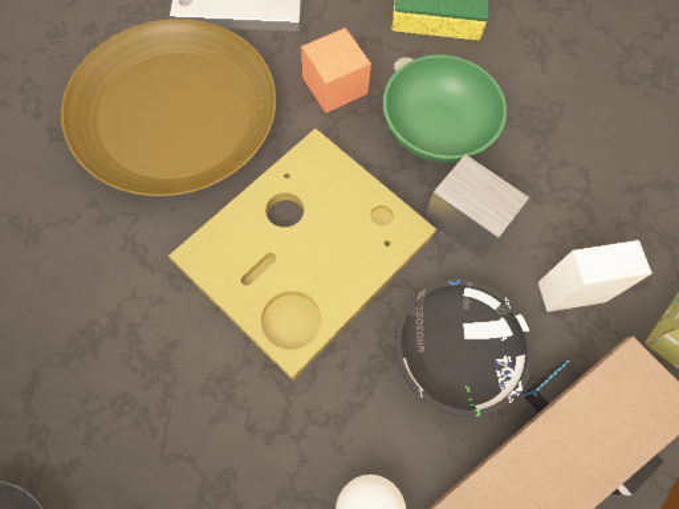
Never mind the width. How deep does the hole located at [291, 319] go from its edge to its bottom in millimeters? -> 11
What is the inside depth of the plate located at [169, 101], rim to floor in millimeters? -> 18
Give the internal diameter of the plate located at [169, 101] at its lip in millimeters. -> 198
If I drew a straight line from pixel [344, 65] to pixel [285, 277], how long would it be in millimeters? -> 207
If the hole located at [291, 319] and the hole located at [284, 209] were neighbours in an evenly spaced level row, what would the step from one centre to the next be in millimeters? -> 102
